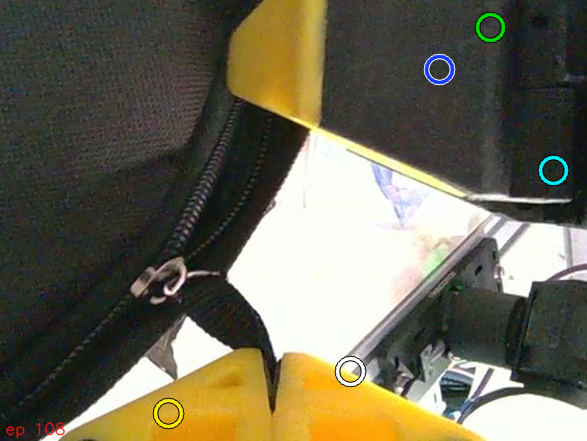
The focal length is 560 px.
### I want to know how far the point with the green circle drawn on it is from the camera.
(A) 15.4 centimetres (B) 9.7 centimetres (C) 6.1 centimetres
(B)

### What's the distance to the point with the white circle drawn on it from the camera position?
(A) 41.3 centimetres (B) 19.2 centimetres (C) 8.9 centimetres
(A)

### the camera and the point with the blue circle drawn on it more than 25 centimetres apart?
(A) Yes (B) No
(B)

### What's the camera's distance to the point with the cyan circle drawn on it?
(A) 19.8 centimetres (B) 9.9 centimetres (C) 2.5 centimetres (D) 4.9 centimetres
(B)

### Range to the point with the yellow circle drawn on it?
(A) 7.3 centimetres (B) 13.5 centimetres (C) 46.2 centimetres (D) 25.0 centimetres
(A)

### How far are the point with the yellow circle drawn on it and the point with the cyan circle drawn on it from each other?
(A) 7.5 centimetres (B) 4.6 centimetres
(A)

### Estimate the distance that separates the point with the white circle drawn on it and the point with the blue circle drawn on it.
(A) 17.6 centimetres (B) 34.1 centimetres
(B)

